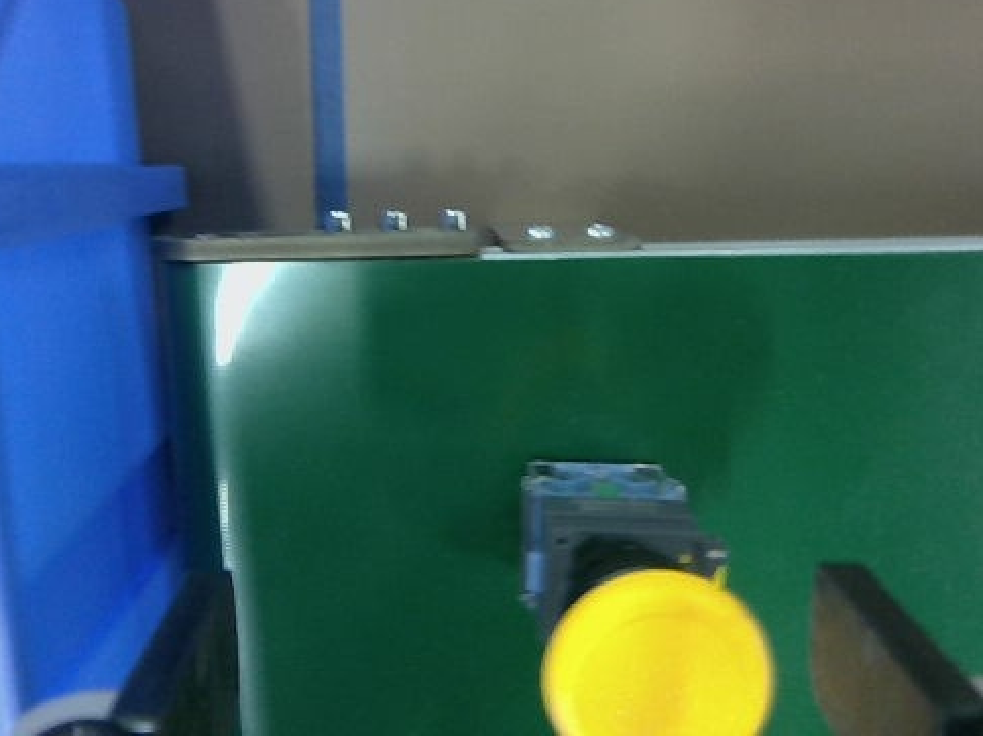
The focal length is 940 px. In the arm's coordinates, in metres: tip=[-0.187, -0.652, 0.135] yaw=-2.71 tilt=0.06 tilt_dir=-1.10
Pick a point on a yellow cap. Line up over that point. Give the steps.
Yellow cap: at (656, 653)
Where the gripper would land: (497, 468)
Offset right in the picture ≈ 0.025 m
Offset up in the picture ≈ -0.016 m
Picture right, in the arm's axes = (cos(yaw), sin(yaw)) = (cos(-2.71), sin(-2.71)) = (-0.908, -0.418)
Picture up, in the arm's axes = (-sin(yaw), cos(yaw)) = (0.418, -0.908)
Move = offset right · picture right + offset up · picture up = 0.025 · (-0.908, -0.418) + (-0.016) · (0.418, -0.908) = (-0.029, 0.004) m
Target = tip + move = (-0.187, -0.652) + (-0.029, 0.004) = (-0.216, -0.648) m
Length of the move = √((-0.029)² + 0.004²) = 0.029 m
Lined up already (within 0.02 m)? 0.029 ≥ 0.02, so no
